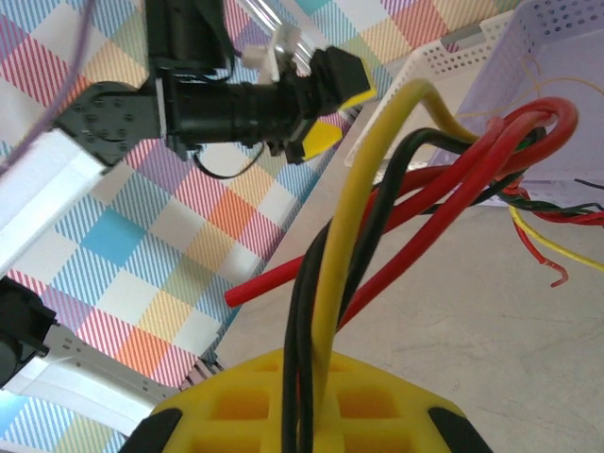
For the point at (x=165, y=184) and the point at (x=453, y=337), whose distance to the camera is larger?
Farther: the point at (x=165, y=184)

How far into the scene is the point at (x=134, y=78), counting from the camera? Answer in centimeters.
It's about 71.8cm away.

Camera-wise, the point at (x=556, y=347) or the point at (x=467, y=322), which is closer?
I'd say the point at (x=556, y=347).

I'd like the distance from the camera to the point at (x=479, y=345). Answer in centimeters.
I'd estimate 39.9cm.

